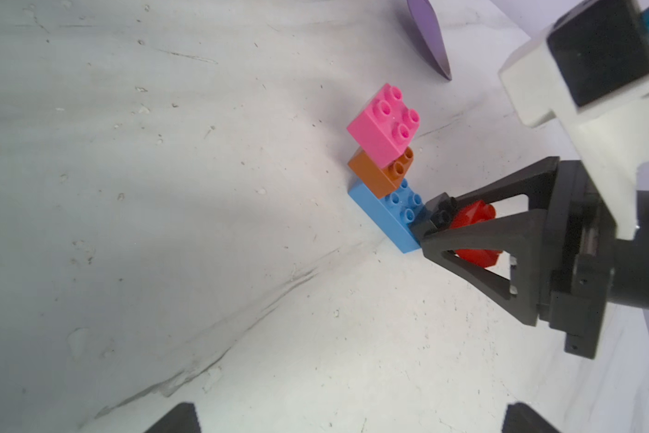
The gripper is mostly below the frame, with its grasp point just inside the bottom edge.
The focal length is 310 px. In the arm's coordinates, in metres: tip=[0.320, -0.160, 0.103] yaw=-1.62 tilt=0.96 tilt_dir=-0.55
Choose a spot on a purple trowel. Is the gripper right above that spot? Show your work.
Purple trowel: at (428, 33)
Spot straight below the gripper: (262, 396)
Offset right in the image: about 0.117 m
Offset up in the image: about 0.286 m
Image right, in the arm's axes = (cos(yaw), sin(yaw)) = (cos(-1.62), sin(-1.62)) = (-0.049, -0.999)
Image up, in the arm's axes = (-sin(yaw), cos(yaw)) = (0.999, -0.049)
Move = offset right * image right + offset up * image up = 0.117 * (-0.049, -0.999) + 0.286 * (0.999, -0.049) = (0.280, -0.131) m
New position = tip + move = (0.320, -0.160) + (0.280, -0.131) = (0.600, -0.291) m
Length of the move = sqrt(0.280^2 + (-0.131)^2) = 0.309 m
Lined up (within 0.02 m)? 0.309 >= 0.02, so no
